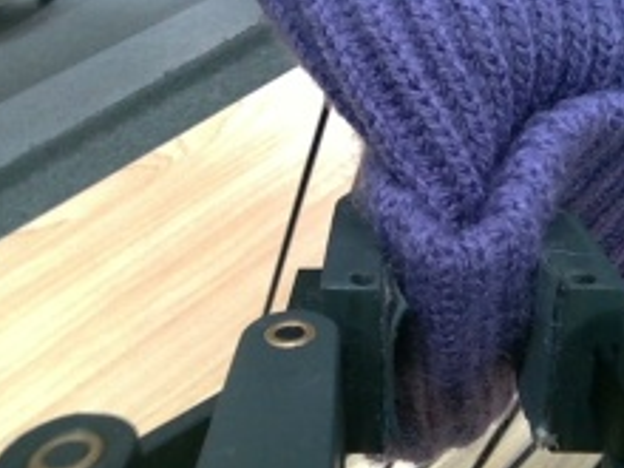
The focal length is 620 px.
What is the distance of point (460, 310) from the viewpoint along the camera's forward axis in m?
0.076

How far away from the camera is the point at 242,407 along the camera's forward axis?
0.061m

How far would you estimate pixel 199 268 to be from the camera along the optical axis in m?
0.399

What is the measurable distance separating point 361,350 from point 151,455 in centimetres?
2.6

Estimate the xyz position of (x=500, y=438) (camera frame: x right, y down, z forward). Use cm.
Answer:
(9.6, 10.3, 30.7)

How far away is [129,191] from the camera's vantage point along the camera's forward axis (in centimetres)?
44.9

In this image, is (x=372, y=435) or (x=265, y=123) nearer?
(x=372, y=435)

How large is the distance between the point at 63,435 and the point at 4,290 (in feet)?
1.273

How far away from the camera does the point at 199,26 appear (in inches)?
60.88

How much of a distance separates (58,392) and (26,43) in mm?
1463

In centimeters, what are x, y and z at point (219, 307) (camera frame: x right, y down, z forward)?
(-5.4, 4.4, 38.0)

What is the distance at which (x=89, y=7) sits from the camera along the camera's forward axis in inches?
65.19

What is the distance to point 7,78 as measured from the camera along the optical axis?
59.61 inches

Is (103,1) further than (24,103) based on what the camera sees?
Yes

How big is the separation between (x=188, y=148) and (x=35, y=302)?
0.146 meters

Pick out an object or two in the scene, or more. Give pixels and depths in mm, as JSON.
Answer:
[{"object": "wooden counter", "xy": [66, 330], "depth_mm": 387}]

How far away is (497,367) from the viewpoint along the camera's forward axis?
8.5 centimetres

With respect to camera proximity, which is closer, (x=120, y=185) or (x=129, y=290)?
(x=129, y=290)
